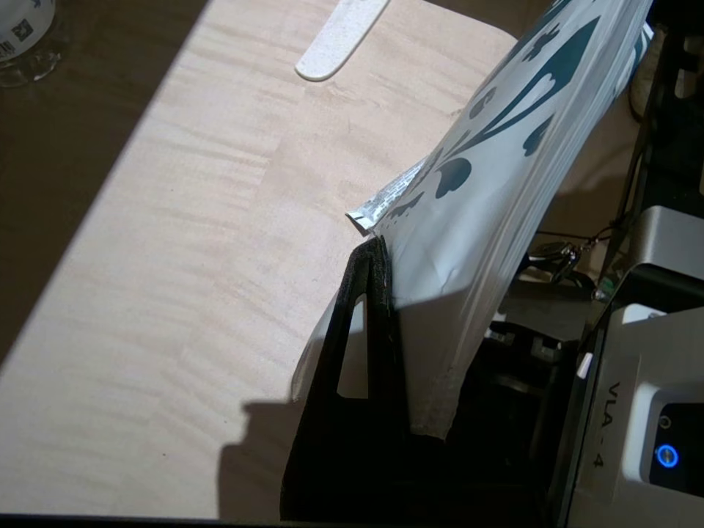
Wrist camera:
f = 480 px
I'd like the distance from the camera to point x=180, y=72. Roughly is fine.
11 in
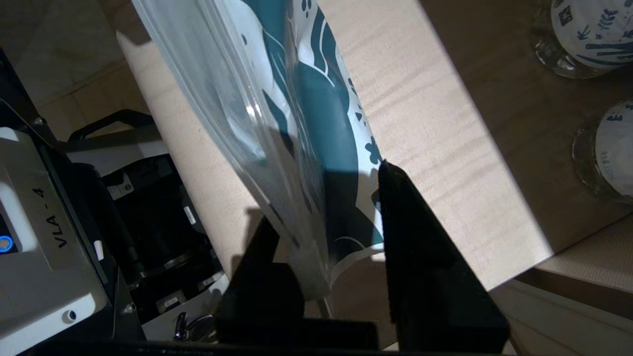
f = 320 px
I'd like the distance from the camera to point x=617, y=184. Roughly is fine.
8 in
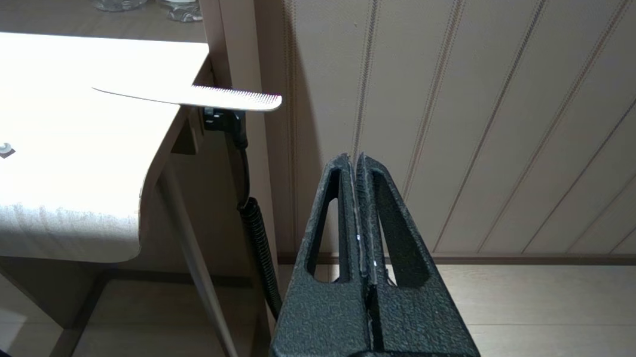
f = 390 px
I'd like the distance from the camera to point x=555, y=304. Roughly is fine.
43 in
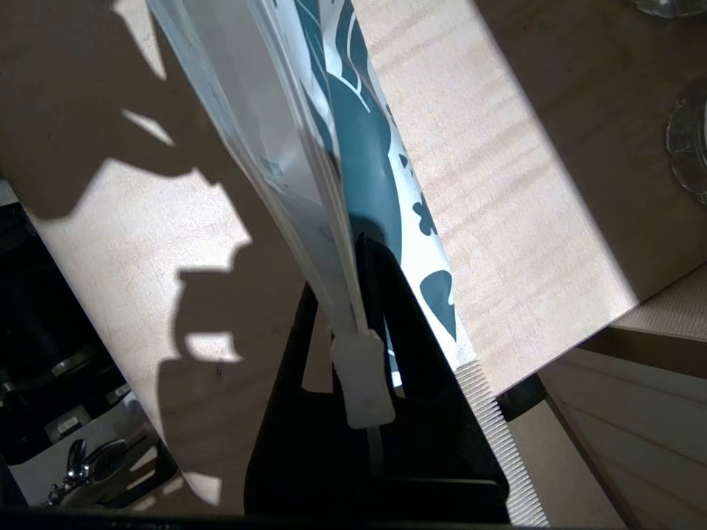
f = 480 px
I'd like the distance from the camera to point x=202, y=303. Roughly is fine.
7 in
